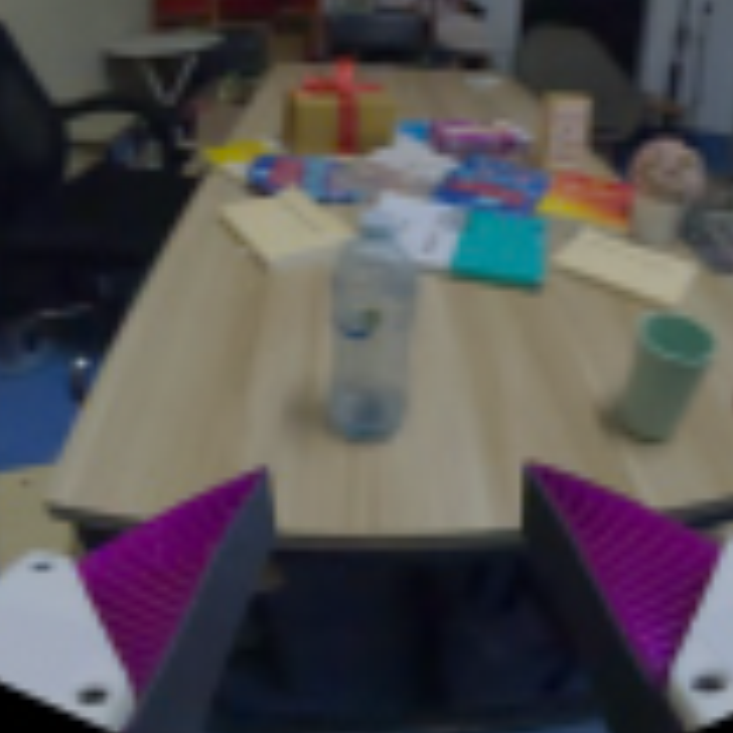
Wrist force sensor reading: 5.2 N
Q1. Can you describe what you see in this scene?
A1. A gripper with purple ridged pads is facing a long wood-grain table in a room with chairs. A clear bottle and a green cup stand near the front of the table. Farther back are papers, colourful packages and a box tied with ribbon.

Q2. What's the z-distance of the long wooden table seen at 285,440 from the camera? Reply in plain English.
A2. It's 57.6 cm away.

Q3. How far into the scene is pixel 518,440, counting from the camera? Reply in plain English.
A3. 58.5 cm, roughly.

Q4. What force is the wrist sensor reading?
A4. The wrist force sensor reads 5.2 N.

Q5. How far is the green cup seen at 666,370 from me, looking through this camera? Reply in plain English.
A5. Its depth is about 51.7 cm.

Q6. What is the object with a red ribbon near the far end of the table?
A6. A brown gift box

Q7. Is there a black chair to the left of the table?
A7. Yes, there is.

